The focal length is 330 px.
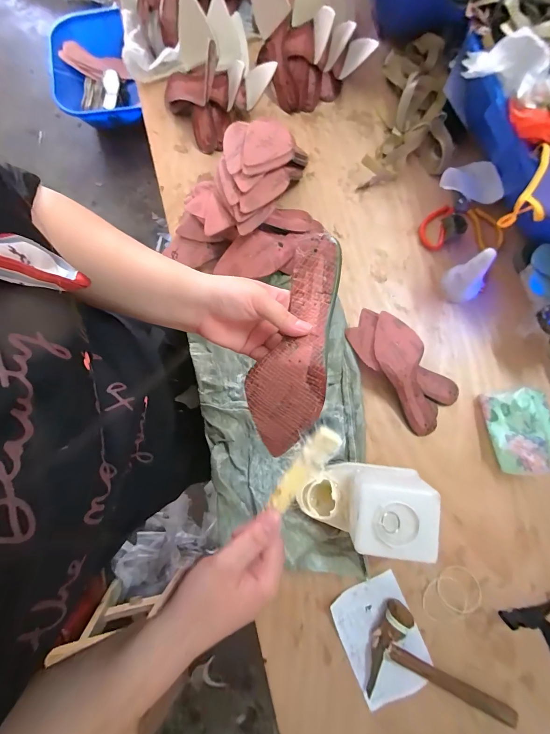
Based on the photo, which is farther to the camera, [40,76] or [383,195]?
[40,76]

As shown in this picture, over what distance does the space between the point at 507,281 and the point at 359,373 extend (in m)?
0.346

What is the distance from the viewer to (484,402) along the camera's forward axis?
59.5 cm

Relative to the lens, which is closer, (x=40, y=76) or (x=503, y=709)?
(x=503, y=709)

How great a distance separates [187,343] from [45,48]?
6.205 feet

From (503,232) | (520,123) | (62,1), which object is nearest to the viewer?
(520,123)

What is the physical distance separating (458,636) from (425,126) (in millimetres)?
926

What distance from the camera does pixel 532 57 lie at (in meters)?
0.486

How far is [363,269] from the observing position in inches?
26.30

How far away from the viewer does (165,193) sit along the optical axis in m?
0.707

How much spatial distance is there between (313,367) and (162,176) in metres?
0.638

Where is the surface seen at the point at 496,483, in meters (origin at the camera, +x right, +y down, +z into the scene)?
(0.393, 0.207, 0.590)

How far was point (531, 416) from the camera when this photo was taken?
537 mm

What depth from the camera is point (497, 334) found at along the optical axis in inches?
25.11

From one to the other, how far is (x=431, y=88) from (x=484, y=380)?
0.594 meters

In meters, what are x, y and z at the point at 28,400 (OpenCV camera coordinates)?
(-0.140, 0.019, 0.189)

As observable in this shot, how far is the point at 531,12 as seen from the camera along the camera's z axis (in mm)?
521

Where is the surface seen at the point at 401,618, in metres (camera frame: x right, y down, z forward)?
(0.199, 0.396, 0.522)

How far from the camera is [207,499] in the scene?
1209mm

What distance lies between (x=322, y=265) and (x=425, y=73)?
646 mm

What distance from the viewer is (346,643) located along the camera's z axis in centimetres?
54.5

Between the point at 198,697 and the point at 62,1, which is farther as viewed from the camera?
the point at 62,1

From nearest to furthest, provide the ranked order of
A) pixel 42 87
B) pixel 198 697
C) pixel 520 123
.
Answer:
1. pixel 520 123
2. pixel 198 697
3. pixel 42 87
